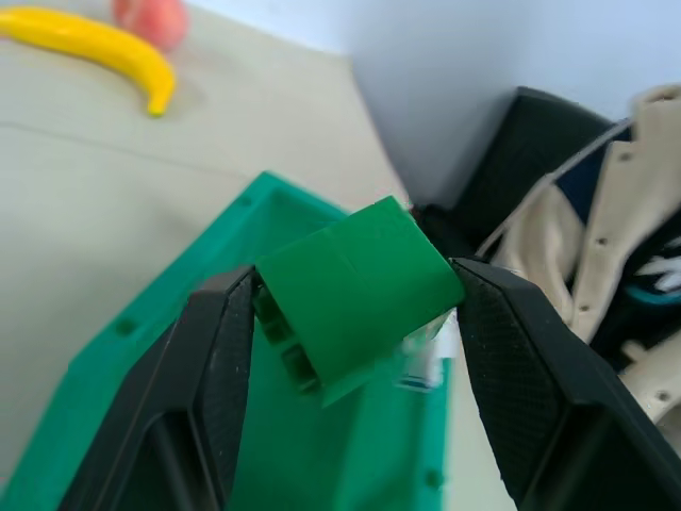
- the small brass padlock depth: not in this picture
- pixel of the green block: (351, 285)
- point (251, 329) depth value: 9.6 cm
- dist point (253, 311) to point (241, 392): 2.3 cm
